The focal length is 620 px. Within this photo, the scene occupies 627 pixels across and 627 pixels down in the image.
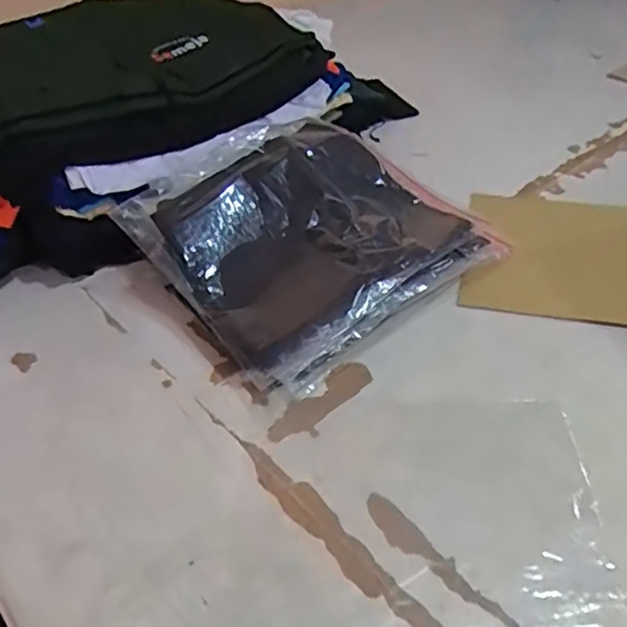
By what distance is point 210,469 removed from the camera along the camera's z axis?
54.8cm

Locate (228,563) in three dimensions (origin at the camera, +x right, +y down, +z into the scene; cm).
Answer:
(-6.6, 19.5, 48.1)

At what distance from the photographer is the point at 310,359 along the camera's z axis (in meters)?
0.605

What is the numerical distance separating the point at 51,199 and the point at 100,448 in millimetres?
294

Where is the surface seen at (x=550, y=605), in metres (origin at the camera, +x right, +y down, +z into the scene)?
(0.174, 0.214, 0.452)

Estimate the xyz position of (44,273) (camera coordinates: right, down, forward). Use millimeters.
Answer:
(-328, -49, 754)

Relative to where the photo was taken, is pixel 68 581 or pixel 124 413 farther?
pixel 124 413

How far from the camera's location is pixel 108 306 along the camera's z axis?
2.358 ft

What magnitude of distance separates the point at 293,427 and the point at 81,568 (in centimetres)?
21.1

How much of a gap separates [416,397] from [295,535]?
0.180 meters

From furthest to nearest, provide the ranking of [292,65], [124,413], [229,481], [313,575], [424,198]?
[292,65] > [424,198] > [124,413] > [229,481] > [313,575]

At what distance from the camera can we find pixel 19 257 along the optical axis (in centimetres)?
74.4

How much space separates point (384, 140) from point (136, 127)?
1.474ft

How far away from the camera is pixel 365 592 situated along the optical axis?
0.462 meters

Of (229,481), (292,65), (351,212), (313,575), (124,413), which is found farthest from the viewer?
(292,65)

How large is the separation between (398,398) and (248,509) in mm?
179

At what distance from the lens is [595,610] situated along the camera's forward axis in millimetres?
449

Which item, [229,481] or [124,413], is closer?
[229,481]

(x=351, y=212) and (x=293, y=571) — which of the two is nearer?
(x=293, y=571)

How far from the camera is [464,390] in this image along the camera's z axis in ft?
1.975

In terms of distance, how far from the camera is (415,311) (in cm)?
69.7

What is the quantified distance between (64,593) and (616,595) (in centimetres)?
41.3

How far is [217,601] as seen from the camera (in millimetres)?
459
